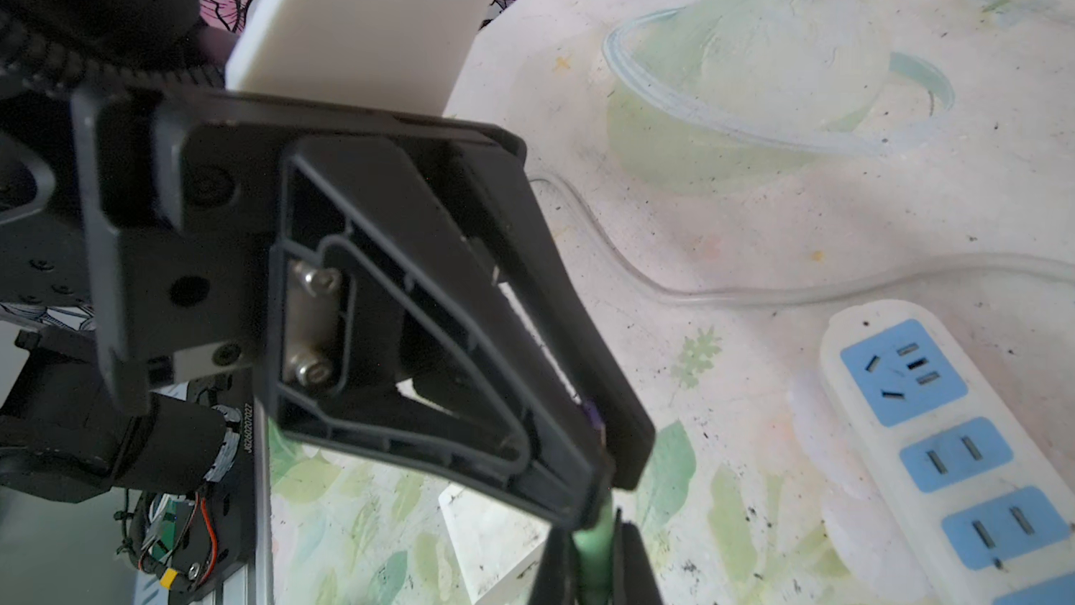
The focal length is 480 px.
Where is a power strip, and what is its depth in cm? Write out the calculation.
Pixel: (1042, 592)
Opposite edges: (926, 571), (1055, 472)
Size in the image = √((1055 − 926)² + (571 − 472)²) = 163 px
Physical size ≈ 5.7 cm
Distance = focal length × physical size ÷ size in the image = 480 × 5.7 ÷ 163 = 16.8 cm
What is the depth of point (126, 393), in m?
0.103
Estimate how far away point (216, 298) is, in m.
0.106
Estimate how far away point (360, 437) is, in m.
0.109
